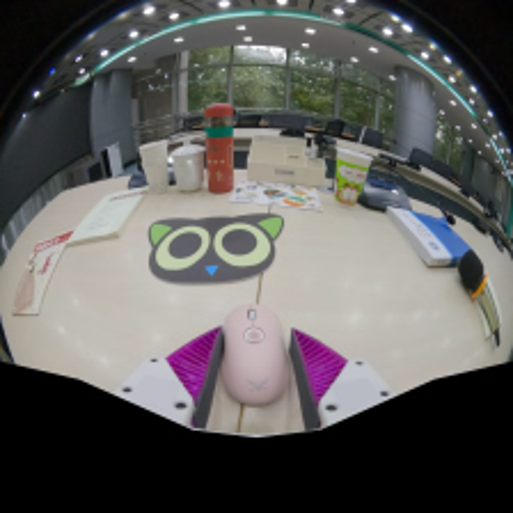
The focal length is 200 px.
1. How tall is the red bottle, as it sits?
20.2cm
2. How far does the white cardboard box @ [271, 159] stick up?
9.9cm
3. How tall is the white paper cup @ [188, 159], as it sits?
11.0cm
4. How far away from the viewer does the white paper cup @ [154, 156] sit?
40.4cm
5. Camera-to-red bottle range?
35.3cm
